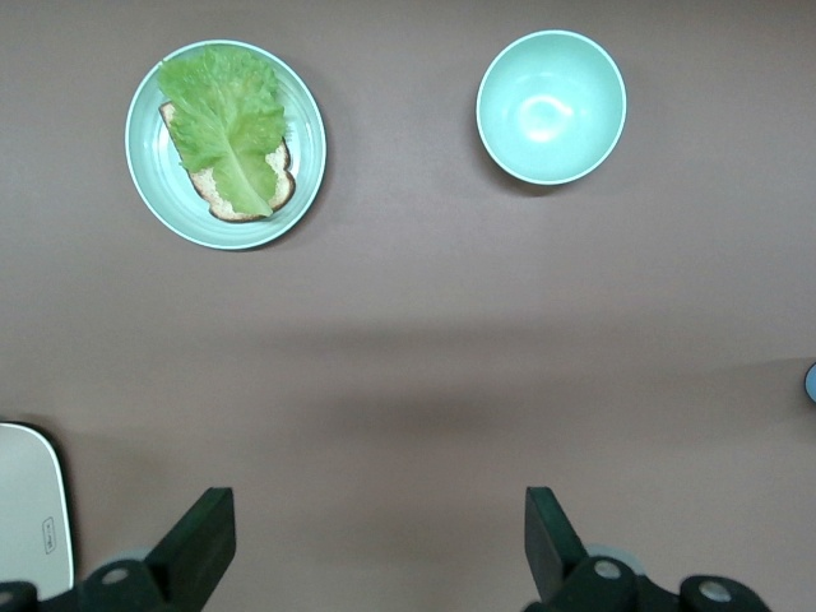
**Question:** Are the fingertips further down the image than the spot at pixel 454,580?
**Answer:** No.

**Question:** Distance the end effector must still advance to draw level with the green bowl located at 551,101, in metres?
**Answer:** Roughly 0.339 metres.

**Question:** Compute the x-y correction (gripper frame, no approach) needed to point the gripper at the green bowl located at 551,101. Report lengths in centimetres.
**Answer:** In the gripper frame, pointing the fingers straight at the green bowl located at 551,101 calls for a shift of 14.6 centimetres to the right and 23.9 centimetres up.

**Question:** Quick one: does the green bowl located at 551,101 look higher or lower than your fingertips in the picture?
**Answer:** The green bowl located at 551,101 is higher in the picture.

